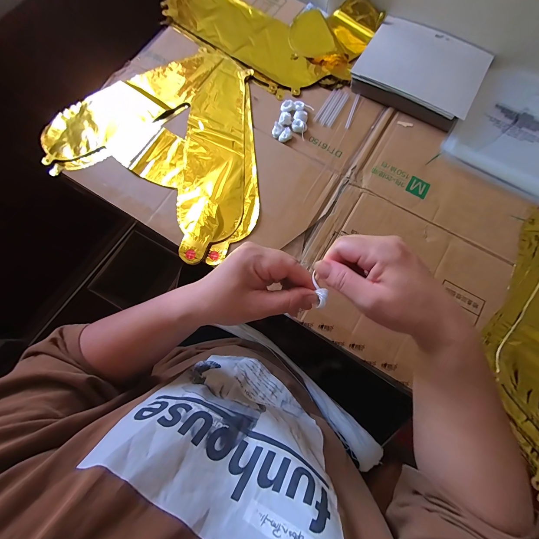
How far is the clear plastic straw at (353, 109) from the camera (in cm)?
45.7
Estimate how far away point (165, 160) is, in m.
0.437
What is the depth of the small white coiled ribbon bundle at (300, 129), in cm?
45.2
